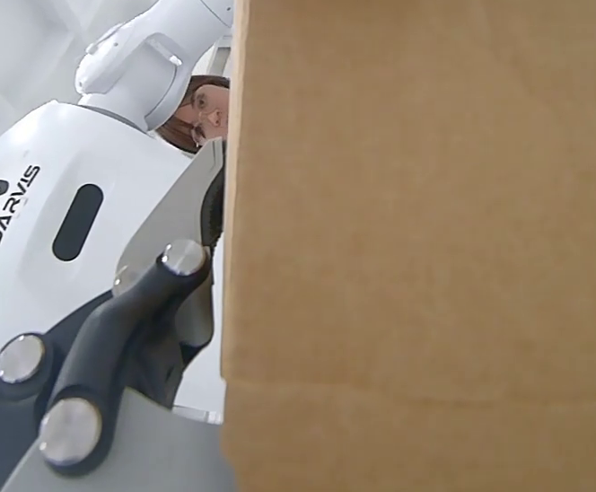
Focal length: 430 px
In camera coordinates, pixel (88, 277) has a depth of 35.1 centimetres.
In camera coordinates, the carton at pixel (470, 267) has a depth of 6.0 centimetres.
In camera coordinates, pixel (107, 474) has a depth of 6.2 centimetres.
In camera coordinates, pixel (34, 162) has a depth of 34.7 centimetres.
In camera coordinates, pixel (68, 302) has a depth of 34.3 centimetres.
